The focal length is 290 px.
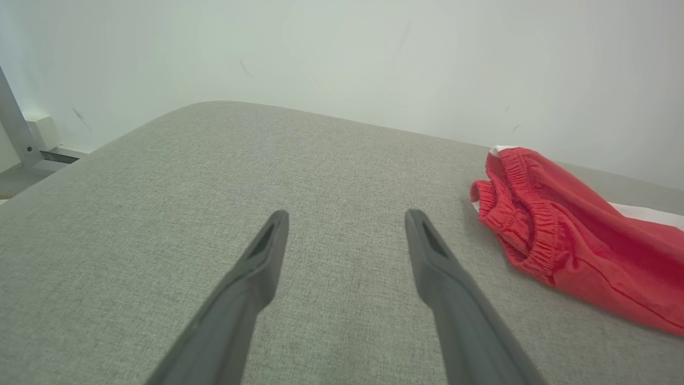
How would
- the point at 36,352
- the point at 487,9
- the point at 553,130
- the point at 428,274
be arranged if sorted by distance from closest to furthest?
1. the point at 428,274
2. the point at 36,352
3. the point at 487,9
4. the point at 553,130

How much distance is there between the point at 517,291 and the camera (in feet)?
0.69

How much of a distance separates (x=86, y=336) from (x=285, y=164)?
212 mm

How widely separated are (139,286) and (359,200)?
18.4 cm

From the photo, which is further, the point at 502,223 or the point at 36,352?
the point at 502,223

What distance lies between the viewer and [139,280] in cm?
18.6

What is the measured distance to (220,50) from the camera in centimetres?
61.1

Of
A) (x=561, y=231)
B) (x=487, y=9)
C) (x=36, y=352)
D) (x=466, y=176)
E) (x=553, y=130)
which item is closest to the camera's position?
(x=36, y=352)

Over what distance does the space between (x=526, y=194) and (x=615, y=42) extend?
51.8 cm

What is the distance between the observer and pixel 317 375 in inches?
6.15

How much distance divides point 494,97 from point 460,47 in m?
0.12

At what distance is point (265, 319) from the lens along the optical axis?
17.6 centimetres

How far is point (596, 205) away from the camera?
8.91 inches

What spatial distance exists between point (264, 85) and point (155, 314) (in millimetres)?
560

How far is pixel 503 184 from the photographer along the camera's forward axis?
262 millimetres

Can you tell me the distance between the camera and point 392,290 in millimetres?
200

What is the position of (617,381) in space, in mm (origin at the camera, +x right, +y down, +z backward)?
(179, 122, -167)

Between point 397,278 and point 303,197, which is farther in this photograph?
point 303,197

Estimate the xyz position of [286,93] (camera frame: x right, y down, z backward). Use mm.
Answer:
(-120, -215, -640)

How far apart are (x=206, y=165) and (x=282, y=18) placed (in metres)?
0.41

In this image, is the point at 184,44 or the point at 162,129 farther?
the point at 184,44

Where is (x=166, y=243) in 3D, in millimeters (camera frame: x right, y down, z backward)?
(-132, 38, -212)

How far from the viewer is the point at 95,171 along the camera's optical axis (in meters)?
0.29
